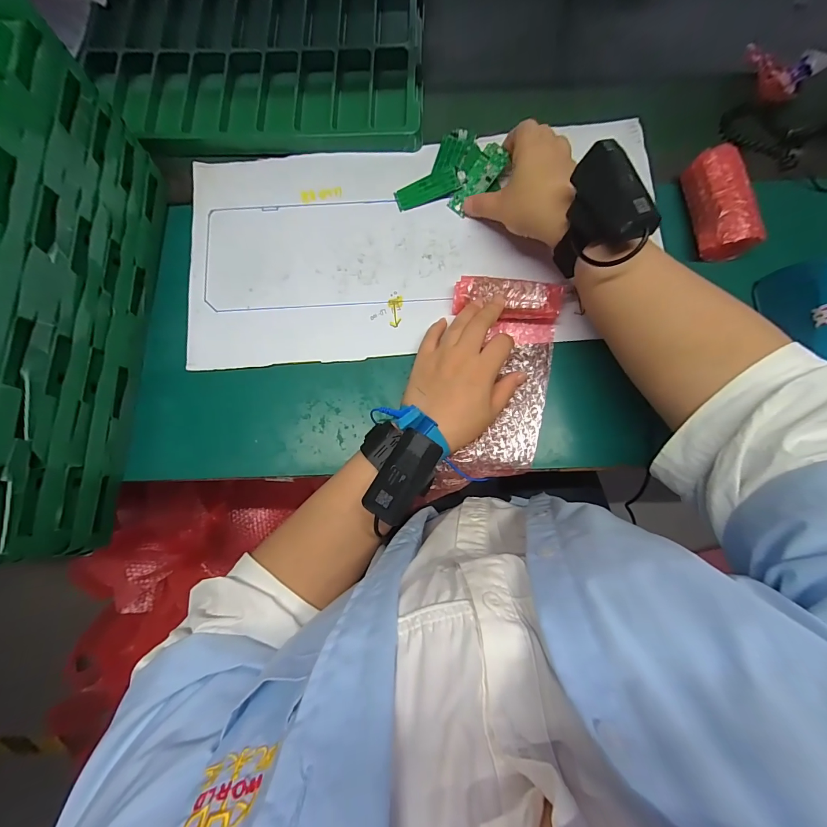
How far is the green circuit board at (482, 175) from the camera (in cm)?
38.0
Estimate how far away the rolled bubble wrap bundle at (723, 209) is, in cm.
36.5
